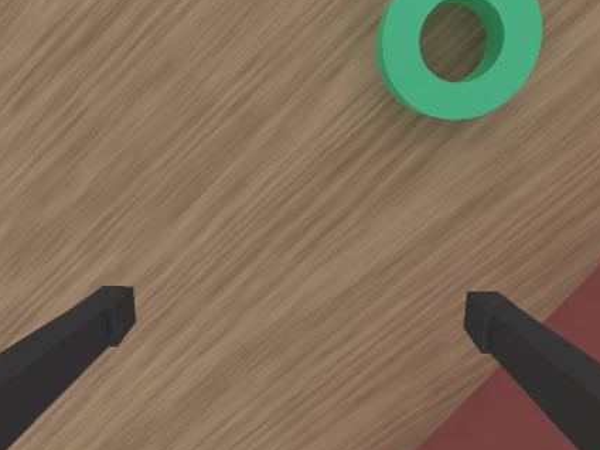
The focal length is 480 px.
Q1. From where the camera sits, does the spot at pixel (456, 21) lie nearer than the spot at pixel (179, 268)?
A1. yes

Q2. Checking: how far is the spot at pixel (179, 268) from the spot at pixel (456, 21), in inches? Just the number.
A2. 6.5

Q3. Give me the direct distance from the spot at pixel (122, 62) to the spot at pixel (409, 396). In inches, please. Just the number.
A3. 8.3

